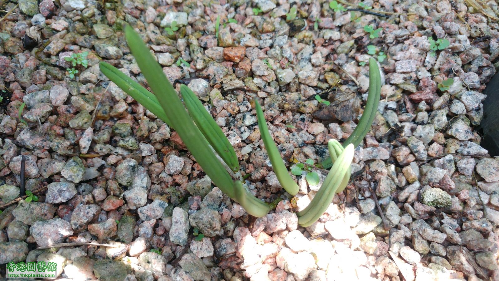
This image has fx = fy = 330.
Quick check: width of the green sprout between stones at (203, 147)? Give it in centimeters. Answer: 13.7 centimeters
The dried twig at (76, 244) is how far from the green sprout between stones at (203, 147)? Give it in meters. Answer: 0.100 meters
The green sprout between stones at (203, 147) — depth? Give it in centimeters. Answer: 16.0 centimeters
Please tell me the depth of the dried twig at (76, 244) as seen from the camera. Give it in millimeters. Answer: 191 millimeters
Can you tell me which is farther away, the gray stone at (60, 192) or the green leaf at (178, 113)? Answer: The gray stone
